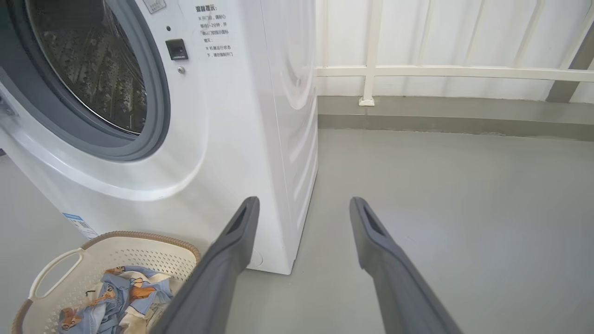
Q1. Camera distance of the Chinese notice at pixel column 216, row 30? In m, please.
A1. 0.218

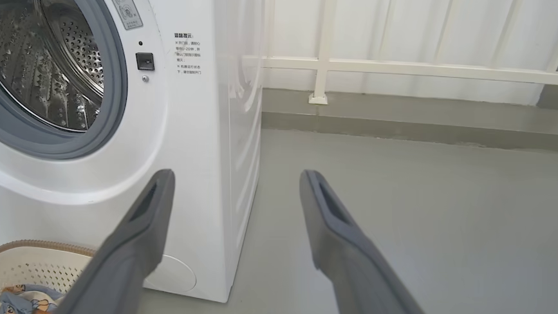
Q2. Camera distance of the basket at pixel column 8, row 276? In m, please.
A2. 0.505

